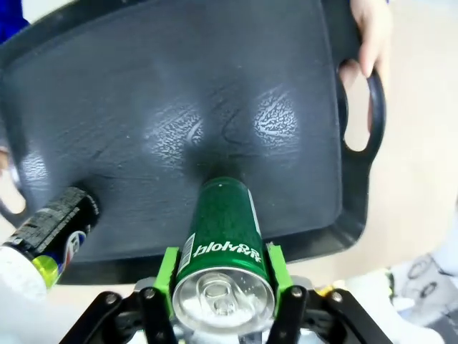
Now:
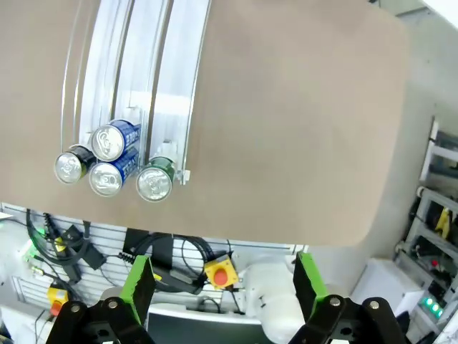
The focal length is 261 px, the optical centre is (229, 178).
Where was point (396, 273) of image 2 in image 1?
out of view
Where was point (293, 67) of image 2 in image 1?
[364, 119]
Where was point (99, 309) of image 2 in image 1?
on the gripper
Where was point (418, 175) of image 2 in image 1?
out of view
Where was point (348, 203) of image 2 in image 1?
[428, 220]
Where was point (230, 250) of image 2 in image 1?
hidden
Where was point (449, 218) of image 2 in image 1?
out of view
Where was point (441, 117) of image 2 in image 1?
out of view
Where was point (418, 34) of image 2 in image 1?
out of view
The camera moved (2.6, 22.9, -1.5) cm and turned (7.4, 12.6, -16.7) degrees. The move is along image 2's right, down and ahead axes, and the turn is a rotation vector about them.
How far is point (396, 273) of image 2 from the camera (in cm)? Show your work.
In image 1: out of view, so can't triangulate
Estimated depth ≈ 153.2 cm
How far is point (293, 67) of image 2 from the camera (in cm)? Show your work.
In image 1: (364, 119)
Lens distortion: too large to triangulate
Estimated depth ≈ 47.0 cm
